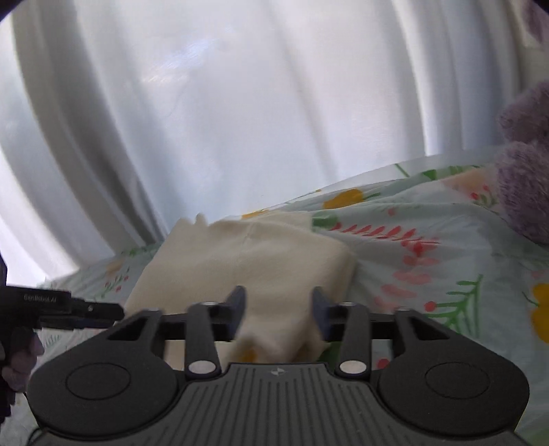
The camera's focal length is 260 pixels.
Could you tell me how far apart pixel (x=267, y=426) and pixel (x=105, y=336) really are (cm)? -> 5.6
Estimate the camera's range to pixel (x=131, y=328). Report lengths in cm. -> 7.3
For this image, determine the depth of pixel (x=350, y=44). Report lengths in cm. -> 28.0
Pixel (x=224, y=54) — depth (cm)? -> 30.2
camera to pixel (x=427, y=305) distance pls
Report lengths in cm. -> 16.8
